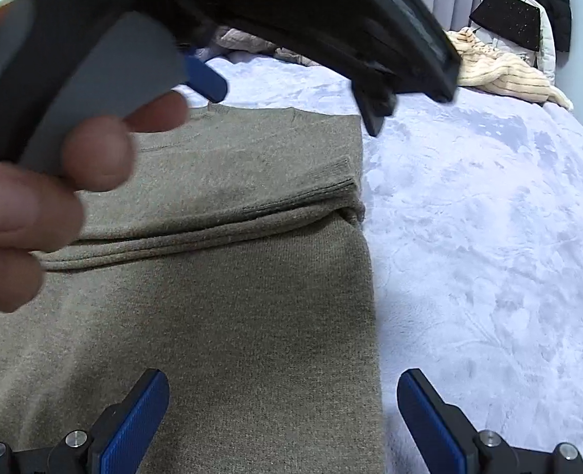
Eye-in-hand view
Q: What depth does the camera see the spot at pixel 357,73 at? Roughly is fine. Reply in plain English.
A: Close to 10 centimetres.
Q: How far is the spot at pixel 203,76 from where the picture was taken? Roughly is fine. Reply in plain English.
A: 17 centimetres from the camera.
Q: How far is the spot at pixel 445,66 from where the picture was taken? Roughly is fine. Reply in plain English.
A: Maybe 8 centimetres.
